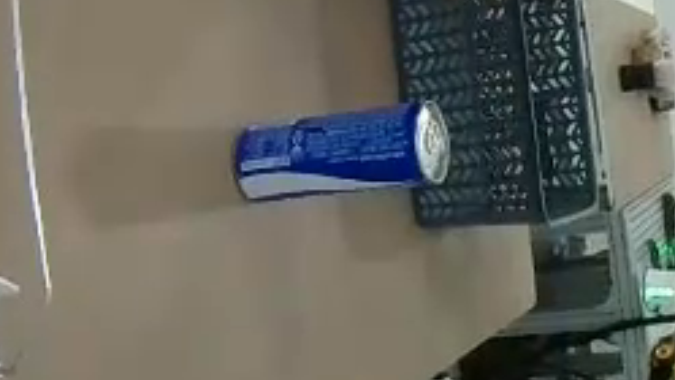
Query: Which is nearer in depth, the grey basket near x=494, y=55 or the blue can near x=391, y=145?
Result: Comparing the grey basket near x=494, y=55 with the blue can near x=391, y=145, the nearer to the camera is the blue can.
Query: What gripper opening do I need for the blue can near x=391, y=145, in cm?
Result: The blue can near x=391, y=145 has a width of 4.8 centimetres.
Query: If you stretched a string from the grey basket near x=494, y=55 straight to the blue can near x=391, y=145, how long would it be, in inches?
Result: A string stretched from the grey basket near x=494, y=55 to the blue can near x=391, y=145 would measure 11.0 inches.
